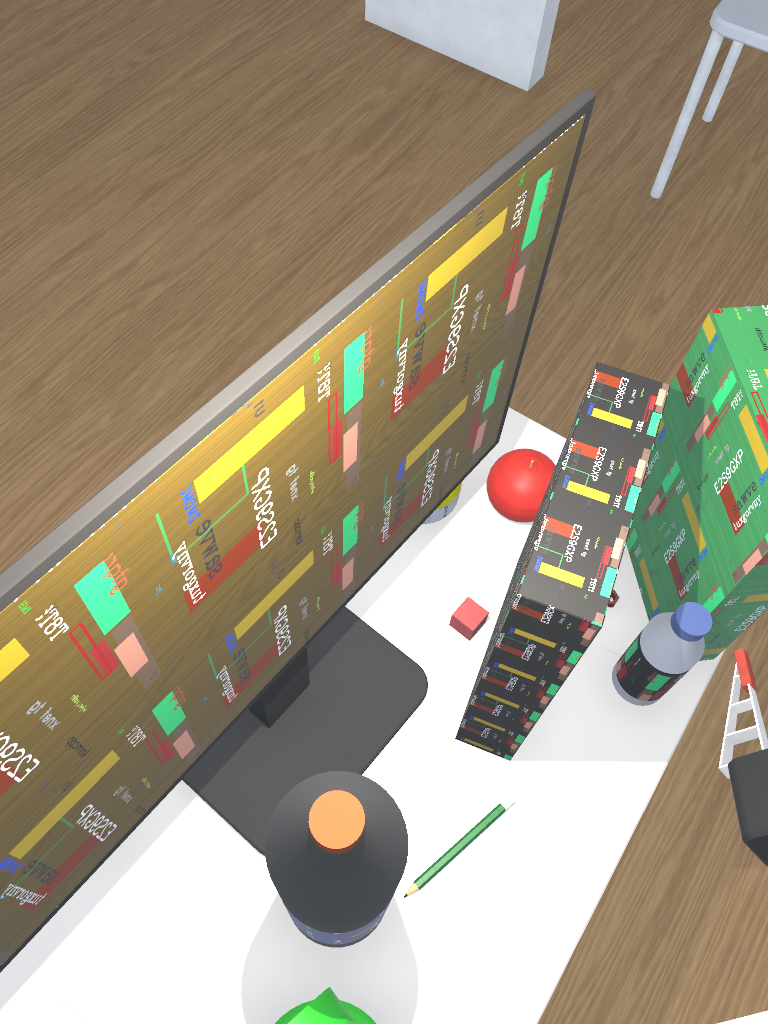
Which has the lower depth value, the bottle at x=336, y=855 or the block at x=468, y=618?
bottle

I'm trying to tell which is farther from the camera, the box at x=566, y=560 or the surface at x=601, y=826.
surface at x=601, y=826

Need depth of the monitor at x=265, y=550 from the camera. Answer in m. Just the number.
0.498

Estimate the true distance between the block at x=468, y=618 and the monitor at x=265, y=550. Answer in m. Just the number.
0.371

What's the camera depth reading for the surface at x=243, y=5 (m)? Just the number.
2.565

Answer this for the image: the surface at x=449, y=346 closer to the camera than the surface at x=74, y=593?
No

